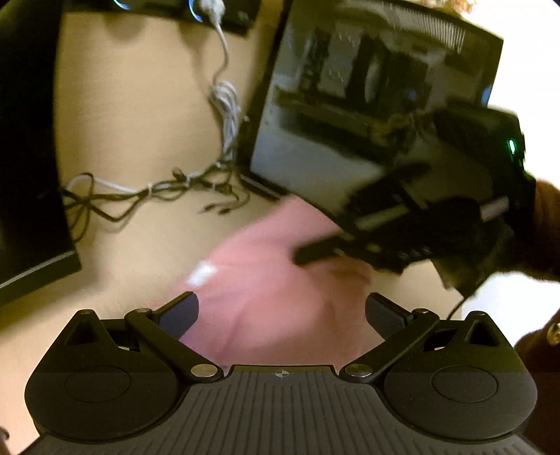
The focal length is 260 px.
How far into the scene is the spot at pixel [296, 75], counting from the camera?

About 396 mm

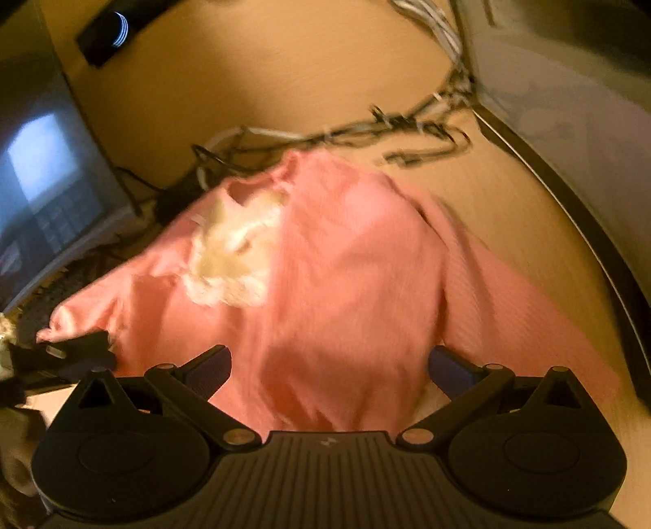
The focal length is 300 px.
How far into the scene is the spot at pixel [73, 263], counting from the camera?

About 380 mm

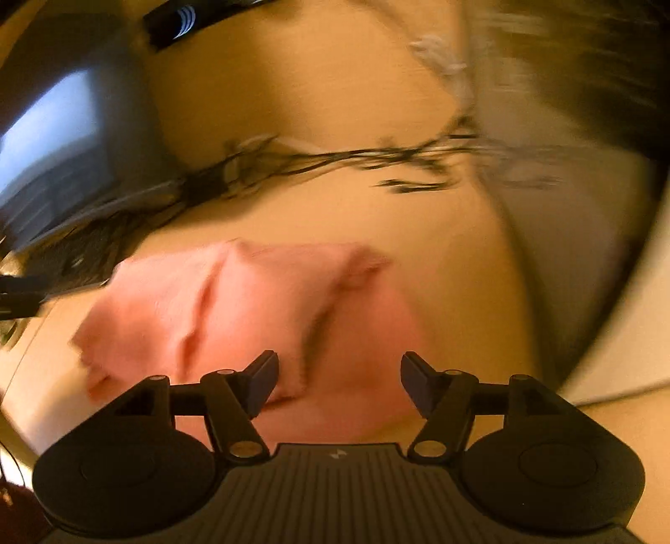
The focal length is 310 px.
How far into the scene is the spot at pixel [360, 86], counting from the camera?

About 397 mm

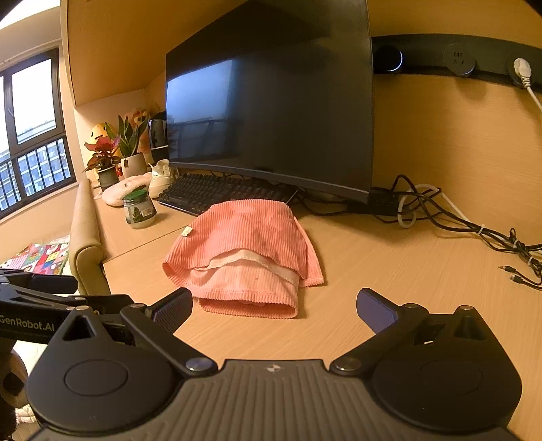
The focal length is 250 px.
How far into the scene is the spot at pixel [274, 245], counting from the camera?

About 343 mm

